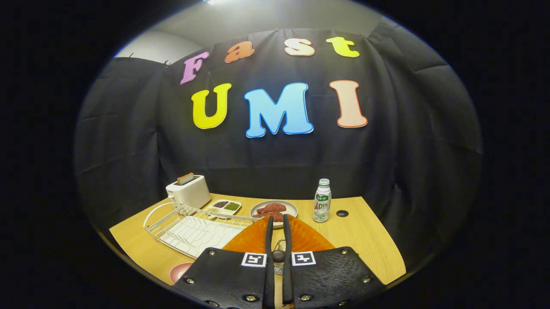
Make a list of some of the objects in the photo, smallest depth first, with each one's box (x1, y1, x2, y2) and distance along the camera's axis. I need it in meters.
white dish rack: [143, 202, 260, 259]; 0.403 m
white bottle: [313, 179, 331, 222]; 0.443 m
bread slice: [177, 173, 194, 185]; 0.569 m
round plate: [250, 200, 298, 228]; 0.576 m
brown meat: [257, 203, 286, 214]; 0.588 m
white toaster: [166, 175, 211, 209]; 0.590 m
pink letter: [329, 80, 367, 127]; 0.591 m
blue letter: [244, 83, 313, 138]; 0.629 m
yellow letter: [191, 83, 231, 129]; 0.759 m

